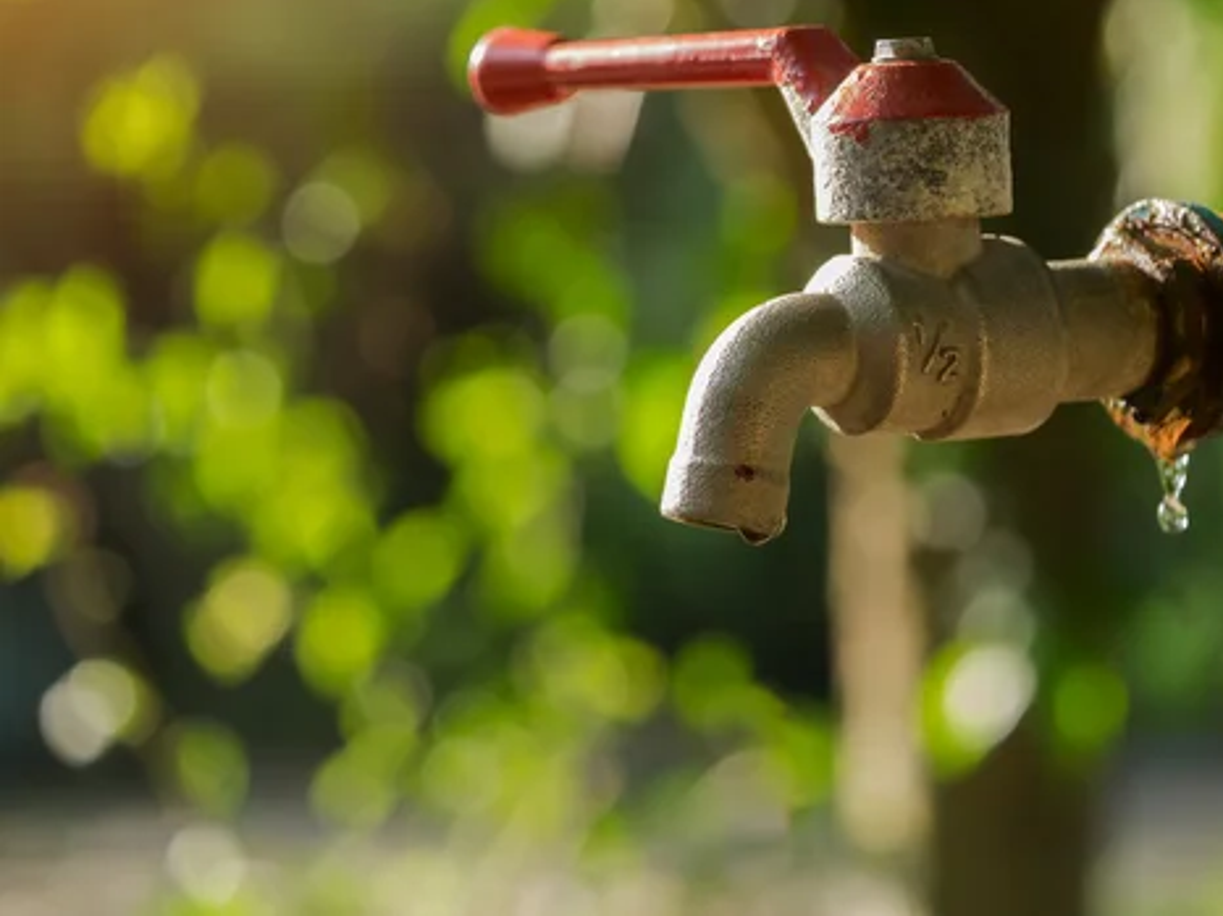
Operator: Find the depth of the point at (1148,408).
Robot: Around 57.3cm
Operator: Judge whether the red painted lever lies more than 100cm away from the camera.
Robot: No
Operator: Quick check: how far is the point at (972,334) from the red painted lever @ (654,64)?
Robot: Around 6.5cm
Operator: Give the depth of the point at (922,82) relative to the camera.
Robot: Around 51.3cm
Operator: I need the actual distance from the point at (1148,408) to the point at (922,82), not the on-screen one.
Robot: Around 8.7cm
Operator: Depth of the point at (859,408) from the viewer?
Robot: Around 52.6cm
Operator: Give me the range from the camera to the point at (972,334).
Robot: Around 52.9cm
